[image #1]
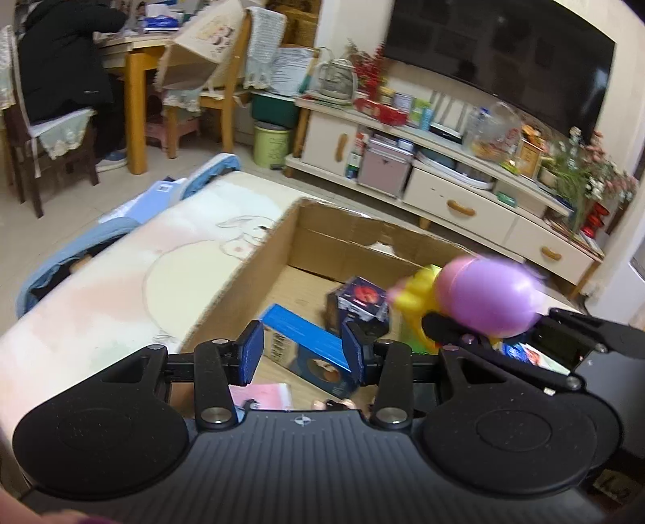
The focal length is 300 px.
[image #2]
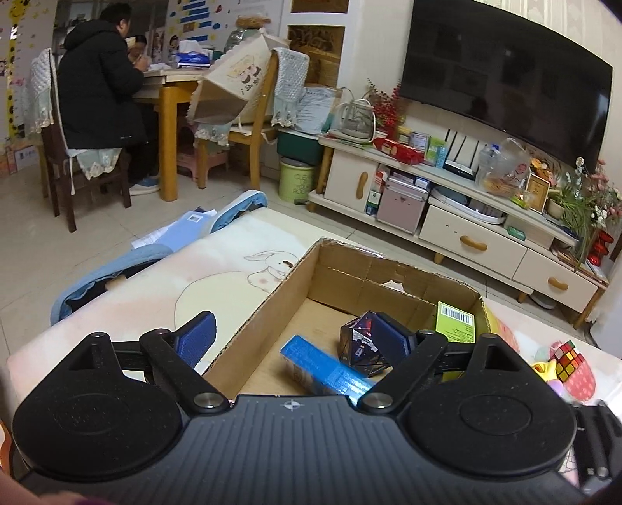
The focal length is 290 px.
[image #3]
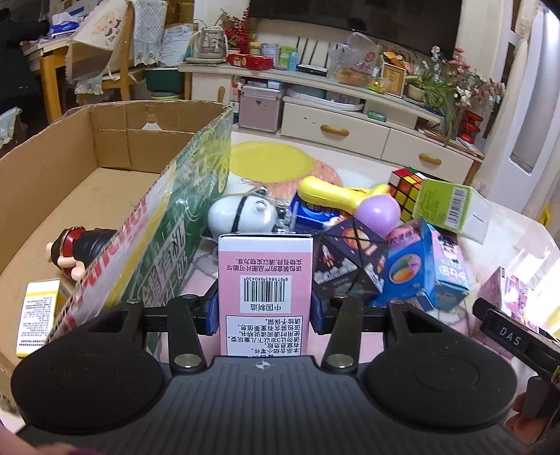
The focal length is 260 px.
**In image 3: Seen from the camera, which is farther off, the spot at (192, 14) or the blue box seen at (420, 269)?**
spot at (192, 14)

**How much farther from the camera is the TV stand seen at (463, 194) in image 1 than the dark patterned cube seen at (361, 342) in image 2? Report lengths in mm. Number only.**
897

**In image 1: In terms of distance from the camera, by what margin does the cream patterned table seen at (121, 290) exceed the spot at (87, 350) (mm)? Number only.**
62

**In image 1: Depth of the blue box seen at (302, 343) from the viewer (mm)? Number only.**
242

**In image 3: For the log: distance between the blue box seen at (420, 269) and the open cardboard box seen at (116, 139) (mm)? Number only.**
361

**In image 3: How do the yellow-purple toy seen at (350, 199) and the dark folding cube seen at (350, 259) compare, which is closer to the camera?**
dark folding cube

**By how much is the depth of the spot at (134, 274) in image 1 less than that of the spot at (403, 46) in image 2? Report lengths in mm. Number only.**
852

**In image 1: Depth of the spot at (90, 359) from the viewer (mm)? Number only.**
233

